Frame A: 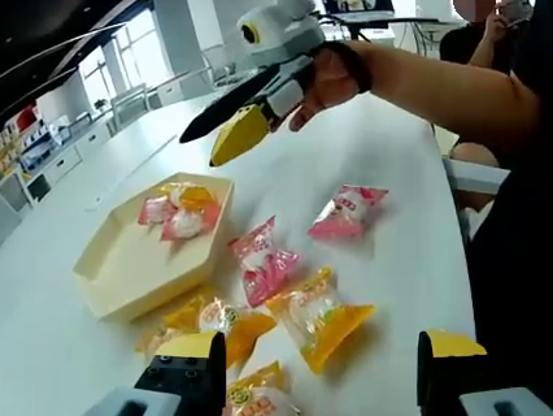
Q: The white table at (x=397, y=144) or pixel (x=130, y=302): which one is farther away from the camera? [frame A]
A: The white table at (x=397, y=144)
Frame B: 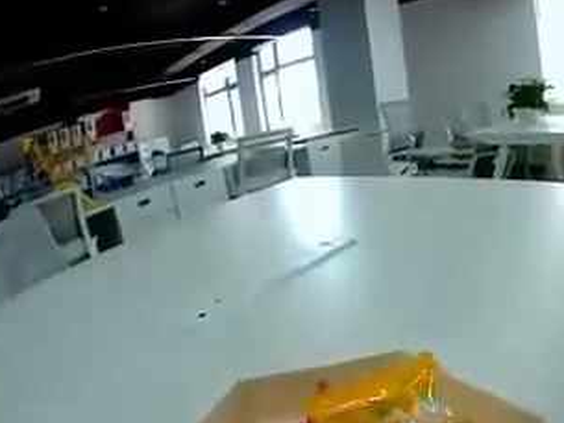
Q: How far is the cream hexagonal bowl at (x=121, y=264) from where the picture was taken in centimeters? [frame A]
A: About 27.5 centimetres
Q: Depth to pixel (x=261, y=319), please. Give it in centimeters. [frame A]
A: About 17.8 centimetres
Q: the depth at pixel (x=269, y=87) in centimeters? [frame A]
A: About 21.7 centimetres
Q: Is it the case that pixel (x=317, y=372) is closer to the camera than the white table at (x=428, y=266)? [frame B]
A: Yes
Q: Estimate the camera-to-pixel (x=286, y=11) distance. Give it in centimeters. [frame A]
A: About 21.4 centimetres
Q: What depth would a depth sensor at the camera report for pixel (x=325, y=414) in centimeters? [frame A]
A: About 11.9 centimetres
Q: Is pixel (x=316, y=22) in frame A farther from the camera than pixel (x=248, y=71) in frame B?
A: No
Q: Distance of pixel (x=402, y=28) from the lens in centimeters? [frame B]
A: About 448.8 centimetres
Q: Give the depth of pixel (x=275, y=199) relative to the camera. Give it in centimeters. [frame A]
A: About 29.7 centimetres
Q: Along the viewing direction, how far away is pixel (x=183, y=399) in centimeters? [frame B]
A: About 29.4 centimetres
